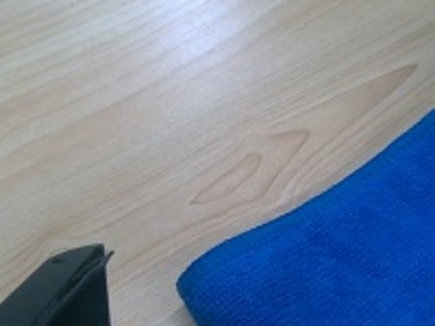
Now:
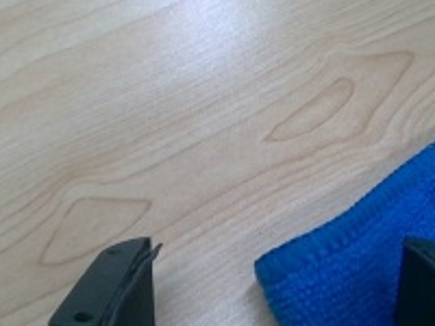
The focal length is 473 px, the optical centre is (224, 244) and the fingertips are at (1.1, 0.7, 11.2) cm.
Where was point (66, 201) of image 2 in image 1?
[46, 251]
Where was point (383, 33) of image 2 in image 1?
[288, 116]
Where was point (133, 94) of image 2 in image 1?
[97, 169]
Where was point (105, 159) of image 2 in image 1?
[75, 220]
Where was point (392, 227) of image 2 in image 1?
[280, 250]
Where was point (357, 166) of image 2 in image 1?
[257, 221]
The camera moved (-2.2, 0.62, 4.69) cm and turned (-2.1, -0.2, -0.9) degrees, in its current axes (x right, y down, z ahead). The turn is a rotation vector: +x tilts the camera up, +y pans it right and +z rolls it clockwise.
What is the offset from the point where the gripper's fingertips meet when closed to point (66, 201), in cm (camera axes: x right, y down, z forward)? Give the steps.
Same point in image 1: (46, 251)
Lens distortion: small
With the camera's turn undone = (46, 251) rotated by (2.1, 0.2, 0.9) degrees = (48, 231)
Parallax in y = 231 - 201 = 30 px
Pixels from centre = 231 - 244 = -13 px
Depth = (focal length · move down - pixels from centre · move ahead) / parallax = (473 · 0.62 - (-13) · 4.69) / 30 = (293.26 - (-60.97)) / 30 = 354.23 / 30 = 11.8 cm
Right of the camera = (x - centre x) · depth / focal length = (66 - 224) · 11.8 / 473 = -3.9 cm
Down from the camera = (y - centre y) · depth / focal length = (201 - 244) · 11.8 / 473 = -1.1 cm
Offset = (right, down, depth) - fingertips = (-3.9, -1.1, 11.8) - (1.1, 0.7, 11.2) = (-5.0, -1.8, 0.6) cm
Between the fingers? no
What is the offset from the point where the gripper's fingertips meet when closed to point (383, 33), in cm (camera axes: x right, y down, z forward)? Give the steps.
Same point in image 1: (288, 116)
Lens distortion: small
With the camera's turn undone = (288, 116) rotated by (2.1, 0.2, 0.9) degrees = (293, 98)
Parallax in x = 293 - 383 = -90 px
Pixels from centre = 293 - 224 = 69 px
Depth = (focal length · move right - pixels from centre · move ahead) / parallax = (473 · (-2.2) - 69 · 4.69) / (-90) = (-1040.6 - 323.61) / (-90) = -1364.21 / (-90) = 15.2 cm
Right of the camera = (x - centre x) · depth / focal length = (383 - 224) · 15.2 / 473 = 5.1 cm
Down from the camera = (y - centre y) · depth / focal length = (33 - 244) · 15.2 / 473 = -6.8 cm
Offset = (right, down, depth) - fingertips = (5.1, -6.8, 15.2) - (1.1, 0.7, 11.2) = (4.0, -7.5, 4.0) cm
Between the fingers? no
